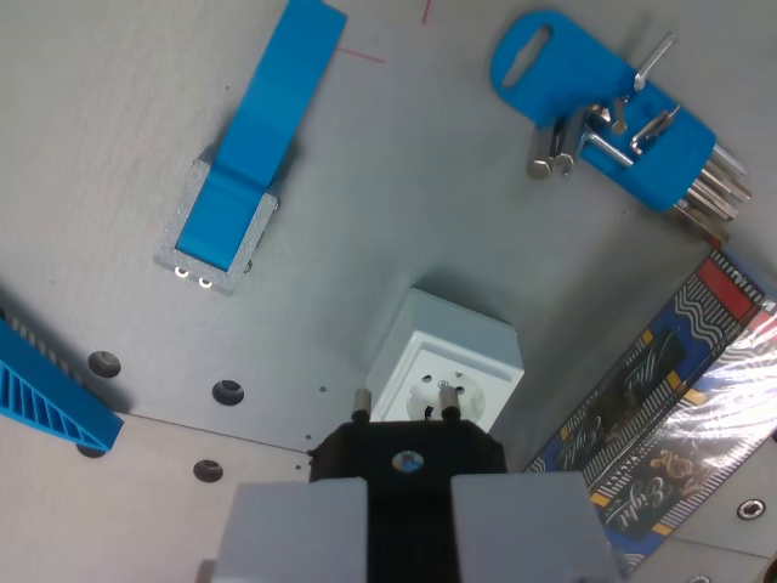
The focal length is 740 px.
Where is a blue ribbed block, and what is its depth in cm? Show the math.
Pixel: (49, 395)
Edges: (23, 423), (64, 373)
Size in pixels = sqrt((64 - 23)^2 + (423 - 373)^2) = 65 px
Actual size ≈ 3.3 cm
Distance from the camera = focal length * actual size / size in pixels = 740 * 3.3 / 65 = 37.6 cm
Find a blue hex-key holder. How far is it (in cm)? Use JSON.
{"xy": [608, 115], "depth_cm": 33.7}
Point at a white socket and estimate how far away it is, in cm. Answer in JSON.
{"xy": [444, 368], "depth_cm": 35.9}
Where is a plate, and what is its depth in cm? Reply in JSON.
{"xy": [249, 152], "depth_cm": 32.5}
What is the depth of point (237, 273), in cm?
34.3
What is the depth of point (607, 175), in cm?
35.0
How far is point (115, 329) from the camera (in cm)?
40.1
